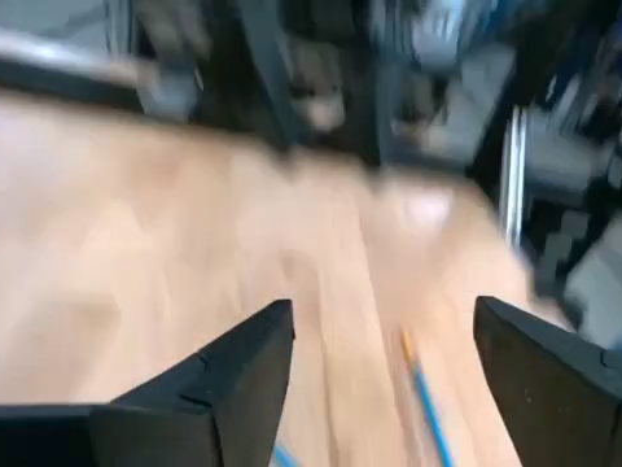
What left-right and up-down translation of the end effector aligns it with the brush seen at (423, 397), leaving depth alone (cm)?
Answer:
4.5 to the right, 14.4 down
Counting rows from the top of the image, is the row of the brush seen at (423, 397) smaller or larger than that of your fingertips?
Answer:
larger
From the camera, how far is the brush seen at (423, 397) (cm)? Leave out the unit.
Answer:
28.5
